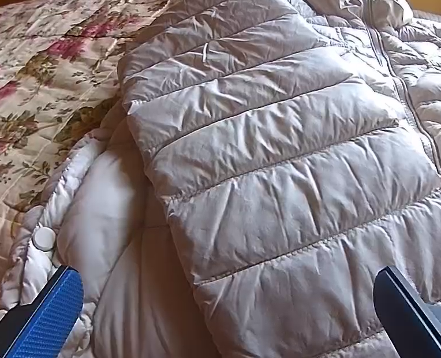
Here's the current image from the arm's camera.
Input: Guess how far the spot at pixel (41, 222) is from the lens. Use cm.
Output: 19.6 cm
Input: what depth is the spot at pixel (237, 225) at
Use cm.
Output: 16.3 cm
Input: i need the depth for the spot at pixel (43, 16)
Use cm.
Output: 57.5 cm
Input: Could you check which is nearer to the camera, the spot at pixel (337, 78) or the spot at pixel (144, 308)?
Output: the spot at pixel (144, 308)
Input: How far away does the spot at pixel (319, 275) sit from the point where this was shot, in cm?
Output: 14.6 cm
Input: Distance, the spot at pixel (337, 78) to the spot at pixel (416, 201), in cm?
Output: 9.6 cm
